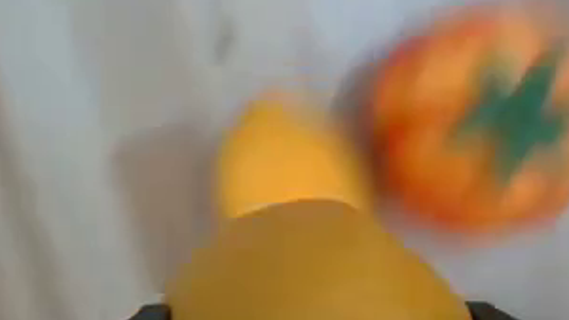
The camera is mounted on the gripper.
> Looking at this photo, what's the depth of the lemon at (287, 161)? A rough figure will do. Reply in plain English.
Estimated at 0.20 m.
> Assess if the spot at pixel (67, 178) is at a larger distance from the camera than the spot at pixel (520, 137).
Yes.
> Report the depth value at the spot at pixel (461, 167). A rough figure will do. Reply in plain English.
I'd estimate 0.19 m.
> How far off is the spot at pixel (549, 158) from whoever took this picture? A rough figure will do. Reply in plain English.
The depth is 0.20 m.
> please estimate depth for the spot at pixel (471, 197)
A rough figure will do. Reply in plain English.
That's 0.20 m.
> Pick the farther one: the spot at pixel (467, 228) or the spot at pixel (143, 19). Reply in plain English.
I think the spot at pixel (143, 19).
